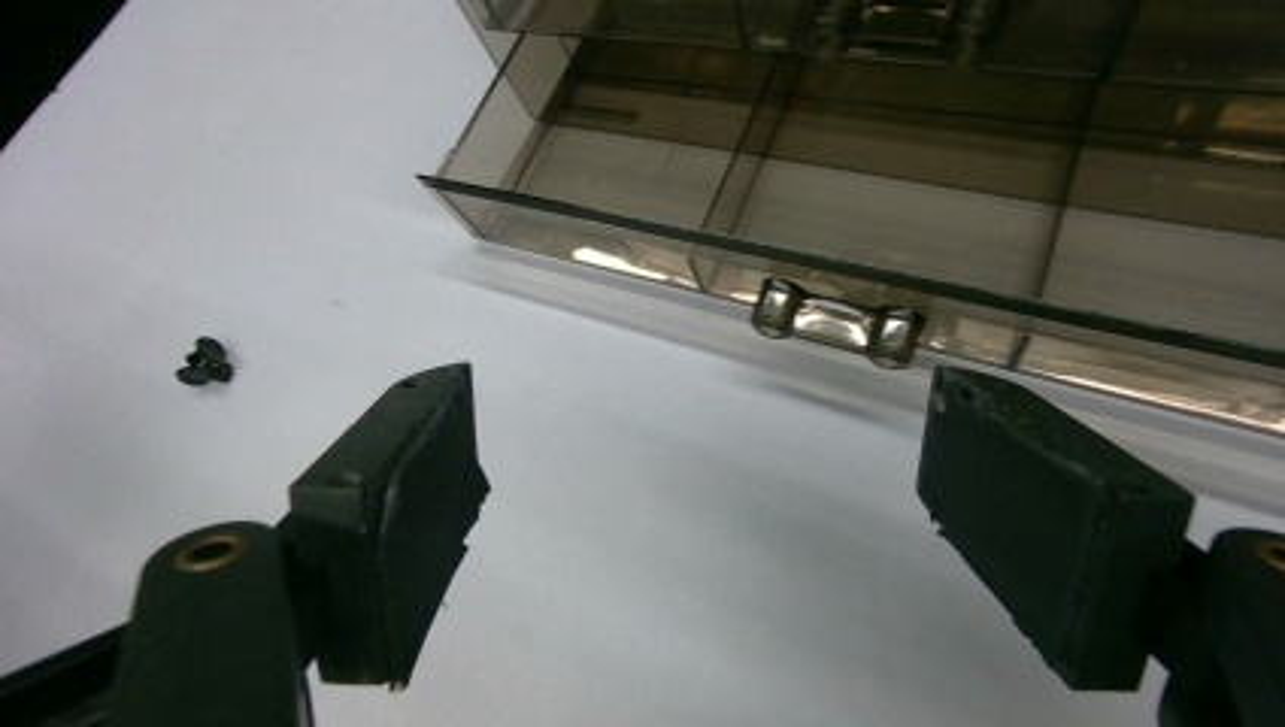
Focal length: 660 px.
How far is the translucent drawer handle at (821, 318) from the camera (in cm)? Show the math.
Actual span ≈ 3.2 cm
Edges: (758, 303), (913, 341)
Span in the image = √((913 − 758)² + (341 − 303)²) = 160 px
Distance = focal length × actual span / span in the image = 660 × 3.2 / 160 = 13.2 cm
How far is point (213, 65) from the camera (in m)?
0.292
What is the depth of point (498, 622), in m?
0.154
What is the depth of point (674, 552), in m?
0.148
